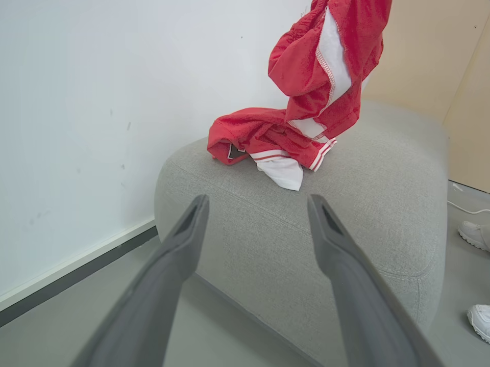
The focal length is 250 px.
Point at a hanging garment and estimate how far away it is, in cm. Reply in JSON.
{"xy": [307, 67], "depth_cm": 30.2}
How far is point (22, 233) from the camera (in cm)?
43.9
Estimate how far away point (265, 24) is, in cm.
77.4
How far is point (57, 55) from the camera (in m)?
0.391
